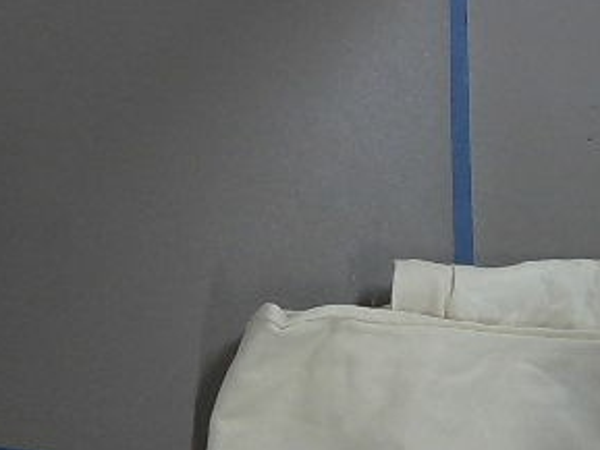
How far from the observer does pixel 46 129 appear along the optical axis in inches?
15.22

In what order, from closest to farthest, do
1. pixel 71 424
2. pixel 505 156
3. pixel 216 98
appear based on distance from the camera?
pixel 71 424
pixel 216 98
pixel 505 156

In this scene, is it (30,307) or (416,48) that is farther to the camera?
(416,48)

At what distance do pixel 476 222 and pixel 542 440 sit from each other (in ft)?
0.326

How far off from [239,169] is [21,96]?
0.092 m

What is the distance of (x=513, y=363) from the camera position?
1.321ft

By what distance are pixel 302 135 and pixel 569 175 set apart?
0.139m

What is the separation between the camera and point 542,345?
1.339 feet

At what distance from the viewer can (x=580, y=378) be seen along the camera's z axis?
411mm

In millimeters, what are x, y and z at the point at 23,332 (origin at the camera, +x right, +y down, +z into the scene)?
(-98, 38, 356)

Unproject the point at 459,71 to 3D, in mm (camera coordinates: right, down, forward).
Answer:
(79, -75, 467)

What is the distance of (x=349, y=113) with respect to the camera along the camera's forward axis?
0.437 m

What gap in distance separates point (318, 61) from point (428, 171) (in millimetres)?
72

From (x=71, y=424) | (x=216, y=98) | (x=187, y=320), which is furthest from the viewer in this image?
(x=216, y=98)

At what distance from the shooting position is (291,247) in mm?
403

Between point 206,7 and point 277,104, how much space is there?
0.183 feet

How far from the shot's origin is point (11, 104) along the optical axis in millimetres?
385

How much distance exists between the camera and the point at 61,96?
1.292 feet

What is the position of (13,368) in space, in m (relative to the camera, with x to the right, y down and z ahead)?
(-0.100, 0.049, 0.351)

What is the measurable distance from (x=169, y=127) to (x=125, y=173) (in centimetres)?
2.8

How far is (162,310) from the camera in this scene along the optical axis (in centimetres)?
37.6

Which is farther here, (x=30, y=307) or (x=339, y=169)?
(x=339, y=169)
